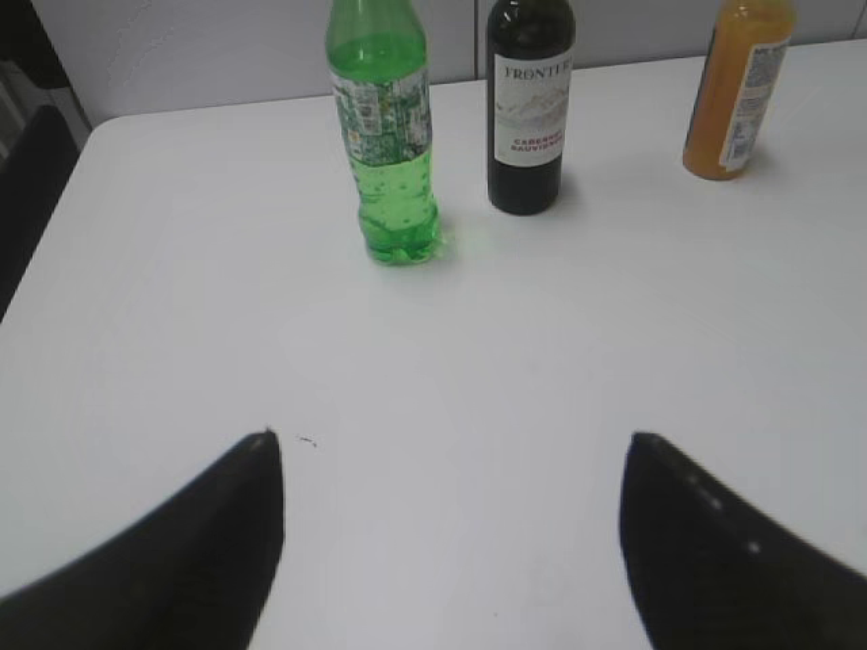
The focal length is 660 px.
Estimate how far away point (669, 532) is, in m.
0.10
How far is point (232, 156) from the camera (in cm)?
62.1
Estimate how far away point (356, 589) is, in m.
0.34
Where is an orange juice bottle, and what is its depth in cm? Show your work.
Position in the image: (753, 30)
Opposite edges: (703, 74), (770, 96)
Size in the image = √((770 - 703)² + (96 - 74)²) = 71 px
Real size ≈ 5.1 cm
Distance from the camera = focal length · real size / size in the image = 660 · 5.1 / 71 = 47.4 cm
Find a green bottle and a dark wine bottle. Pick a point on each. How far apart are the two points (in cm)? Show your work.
Green bottle: pixel (374, 41), depth ≈ 38.3 cm
Dark wine bottle: pixel (531, 33), depth ≈ 42.4 cm
Difference across the image ≈ 9.8 cm
Depth difference = 42.4 - 38.3 = 4.1 cm
Distance = √(difference across the image² + depth difference²) = √(9.8² + 4.1²) = 10.6 cm
